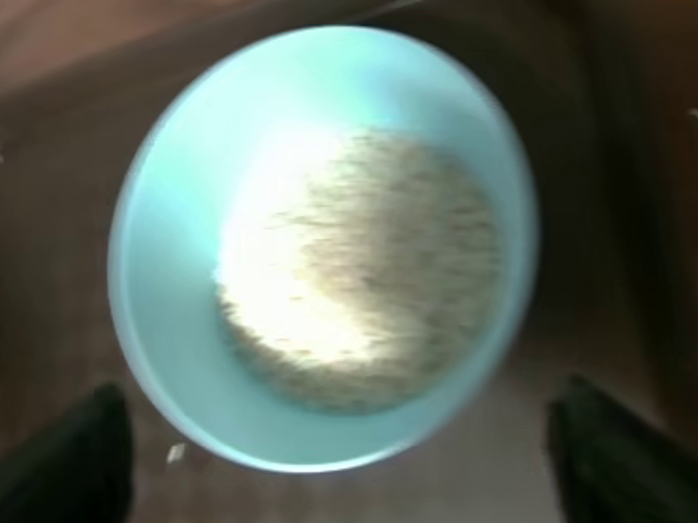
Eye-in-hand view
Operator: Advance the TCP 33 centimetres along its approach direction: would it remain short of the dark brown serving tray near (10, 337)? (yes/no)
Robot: no
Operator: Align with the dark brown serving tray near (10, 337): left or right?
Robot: left
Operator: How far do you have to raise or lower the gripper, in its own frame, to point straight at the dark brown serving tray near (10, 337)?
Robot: down by 8.5 centimetres
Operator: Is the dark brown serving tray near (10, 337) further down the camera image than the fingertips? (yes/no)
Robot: no
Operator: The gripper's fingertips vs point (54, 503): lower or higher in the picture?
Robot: higher
